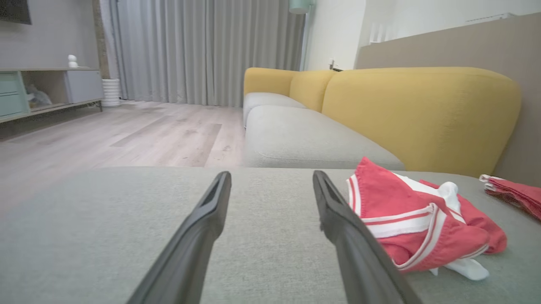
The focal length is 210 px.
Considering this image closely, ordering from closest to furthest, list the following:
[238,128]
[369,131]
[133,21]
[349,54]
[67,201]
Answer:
[67,201] < [369,131] < [349,54] < [238,128] < [133,21]

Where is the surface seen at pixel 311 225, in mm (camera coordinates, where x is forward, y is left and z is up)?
(282, -55, -88)

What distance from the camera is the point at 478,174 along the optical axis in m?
0.730

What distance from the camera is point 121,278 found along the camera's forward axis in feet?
0.637

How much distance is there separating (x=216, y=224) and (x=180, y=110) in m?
3.224

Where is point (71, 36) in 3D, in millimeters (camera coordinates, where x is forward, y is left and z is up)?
(2263, 2345, 1465)

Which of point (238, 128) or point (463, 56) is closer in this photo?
point (463, 56)

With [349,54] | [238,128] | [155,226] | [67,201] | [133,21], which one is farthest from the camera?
[133,21]

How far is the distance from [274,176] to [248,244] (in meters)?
0.195

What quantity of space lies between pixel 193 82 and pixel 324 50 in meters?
2.185

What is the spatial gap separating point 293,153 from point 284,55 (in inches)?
131.71

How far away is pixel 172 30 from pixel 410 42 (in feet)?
10.995

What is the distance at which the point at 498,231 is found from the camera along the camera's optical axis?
0.878 ft

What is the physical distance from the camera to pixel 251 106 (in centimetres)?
181.6

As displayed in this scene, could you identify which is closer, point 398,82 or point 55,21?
point 398,82

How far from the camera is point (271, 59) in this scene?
3495 mm

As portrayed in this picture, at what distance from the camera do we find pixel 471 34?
0.862 meters

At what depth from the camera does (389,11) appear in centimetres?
162.1

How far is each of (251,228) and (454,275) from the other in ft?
0.806

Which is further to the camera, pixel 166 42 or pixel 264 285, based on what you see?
pixel 166 42

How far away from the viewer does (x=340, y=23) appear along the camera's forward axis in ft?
6.950

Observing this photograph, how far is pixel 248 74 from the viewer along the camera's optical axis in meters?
2.810

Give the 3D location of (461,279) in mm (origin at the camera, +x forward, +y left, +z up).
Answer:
(222, -216, -135)
